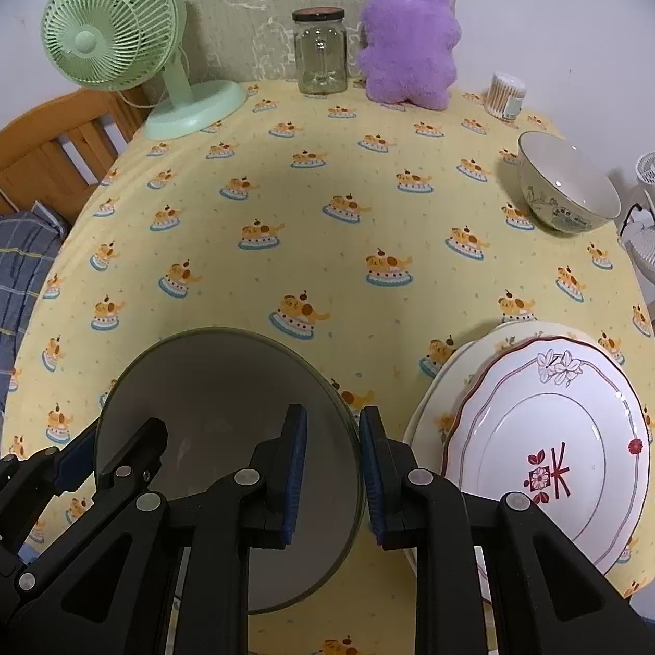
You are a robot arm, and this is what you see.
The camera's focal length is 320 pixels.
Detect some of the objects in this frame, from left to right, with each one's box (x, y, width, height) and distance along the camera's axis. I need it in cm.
1. white plate: [403, 320, 190, 253], 17.1 cm
2. white plate: [442, 337, 207, 236], 17.5 cm
3. cotton swab container: [484, 72, 42, 50], 32.0 cm
4. white ceramic bowl: [518, 131, 103, 103], 25.8 cm

